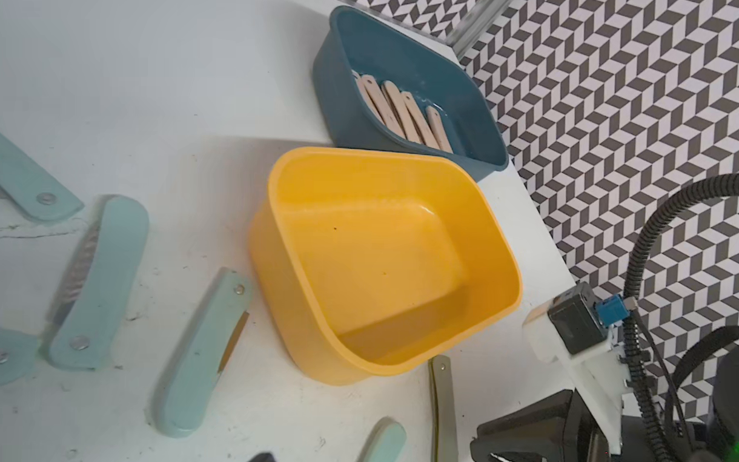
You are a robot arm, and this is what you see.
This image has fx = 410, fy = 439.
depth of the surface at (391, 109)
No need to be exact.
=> ~52cm.
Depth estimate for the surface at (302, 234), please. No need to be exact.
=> ~36cm.
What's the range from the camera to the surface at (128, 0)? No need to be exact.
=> ~37cm.
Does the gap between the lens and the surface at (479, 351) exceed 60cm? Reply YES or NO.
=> NO.
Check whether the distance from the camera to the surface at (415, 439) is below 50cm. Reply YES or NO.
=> YES.
